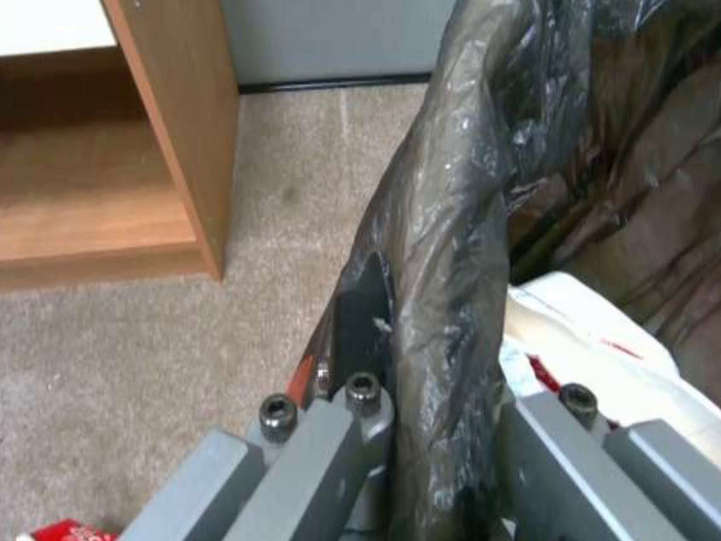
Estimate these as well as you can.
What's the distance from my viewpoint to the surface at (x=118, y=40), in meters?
around 0.357 m
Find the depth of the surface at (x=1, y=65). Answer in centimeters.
around 65.5 cm
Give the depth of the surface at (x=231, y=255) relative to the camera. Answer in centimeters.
around 60.2 cm
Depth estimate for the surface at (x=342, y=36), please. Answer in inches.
around 28.4 in
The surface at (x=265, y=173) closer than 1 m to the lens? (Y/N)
Y
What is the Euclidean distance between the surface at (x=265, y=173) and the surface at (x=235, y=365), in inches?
around 10.2 in
